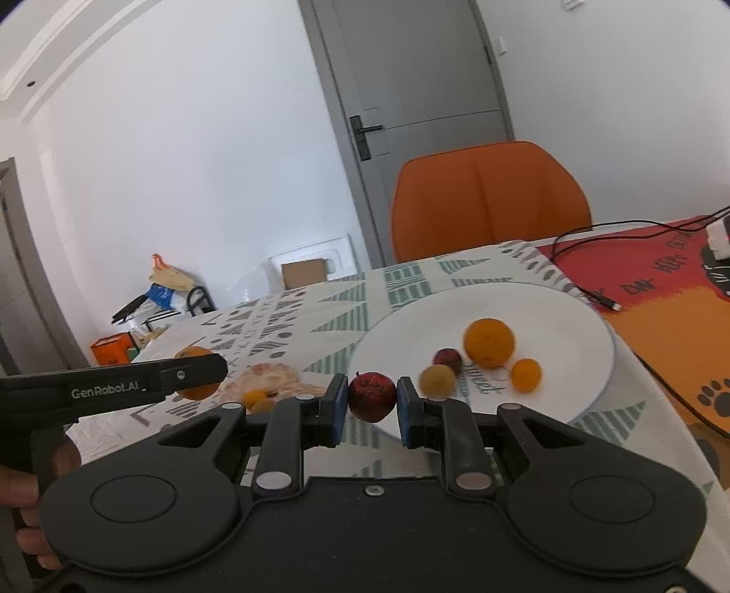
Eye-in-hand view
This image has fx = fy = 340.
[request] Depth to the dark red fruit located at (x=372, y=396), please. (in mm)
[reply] I'd say 120 mm.
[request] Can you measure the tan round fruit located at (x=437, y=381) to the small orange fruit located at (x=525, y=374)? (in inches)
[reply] I'd say 2.6 in.
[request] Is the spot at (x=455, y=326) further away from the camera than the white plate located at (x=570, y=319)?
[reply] Yes
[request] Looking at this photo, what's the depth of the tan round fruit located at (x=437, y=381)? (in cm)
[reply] That's 24.3 cm.
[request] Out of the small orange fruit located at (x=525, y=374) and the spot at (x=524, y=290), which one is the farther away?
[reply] The spot at (x=524, y=290) is deeper.
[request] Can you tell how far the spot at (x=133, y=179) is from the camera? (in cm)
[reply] Depth: 159.6 cm.
